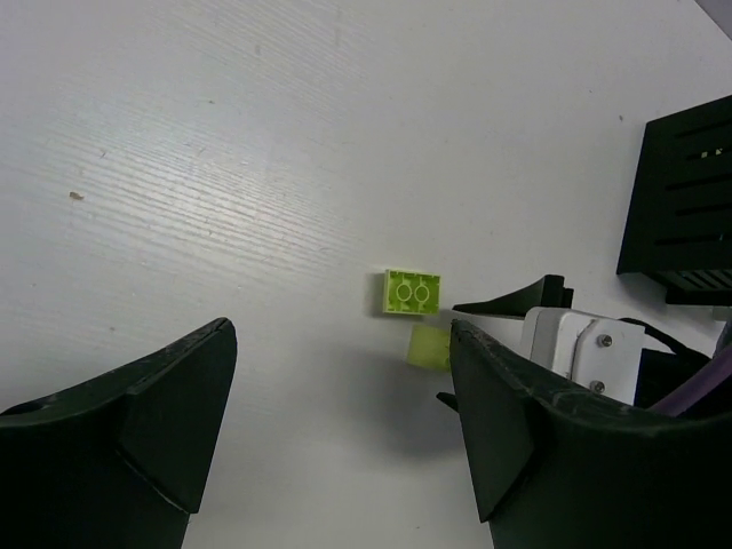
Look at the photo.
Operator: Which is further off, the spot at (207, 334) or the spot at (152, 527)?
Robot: The spot at (207, 334).
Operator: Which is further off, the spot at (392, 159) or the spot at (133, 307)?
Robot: The spot at (392, 159).
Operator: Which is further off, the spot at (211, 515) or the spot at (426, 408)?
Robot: The spot at (426, 408).
